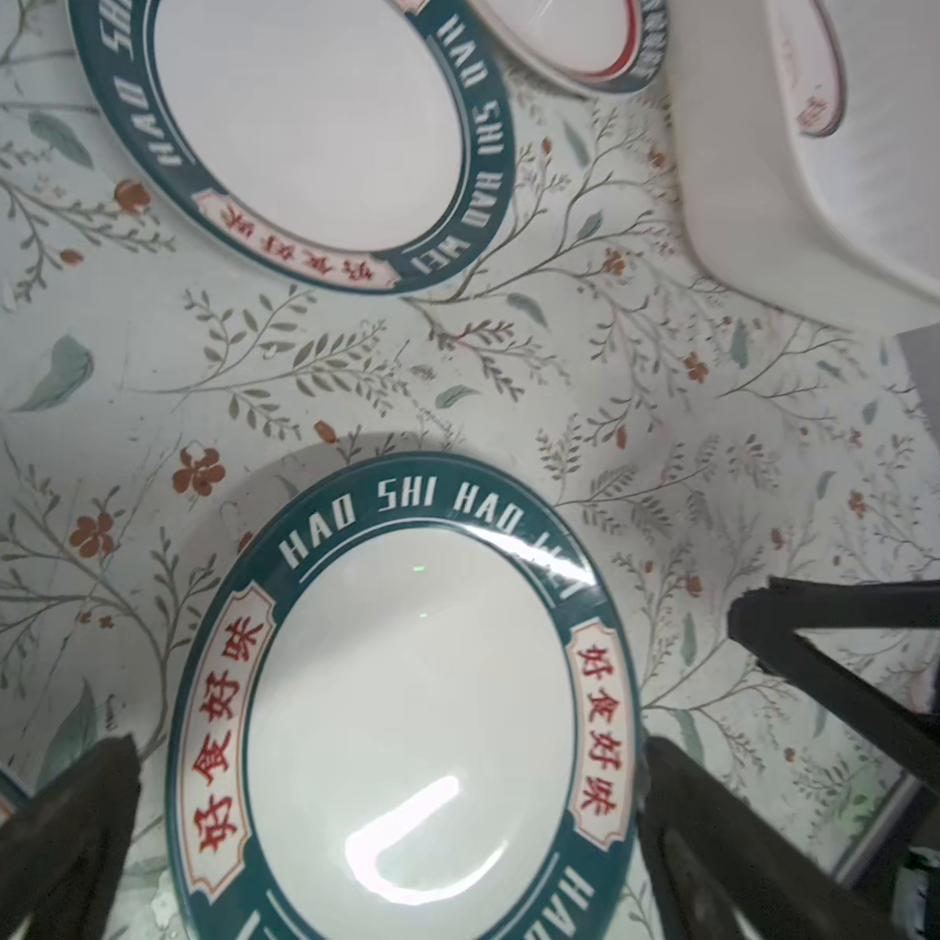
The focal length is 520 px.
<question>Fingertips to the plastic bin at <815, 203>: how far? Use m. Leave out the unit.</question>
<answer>0.305</answer>
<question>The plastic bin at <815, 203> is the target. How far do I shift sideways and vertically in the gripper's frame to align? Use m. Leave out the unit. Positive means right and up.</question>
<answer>0.202, 0.080</answer>
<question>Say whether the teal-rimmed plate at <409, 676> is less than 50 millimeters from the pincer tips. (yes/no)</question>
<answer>No.</answer>
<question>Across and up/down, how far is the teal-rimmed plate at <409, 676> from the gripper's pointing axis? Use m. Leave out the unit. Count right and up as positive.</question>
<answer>0.006, -0.066</answer>
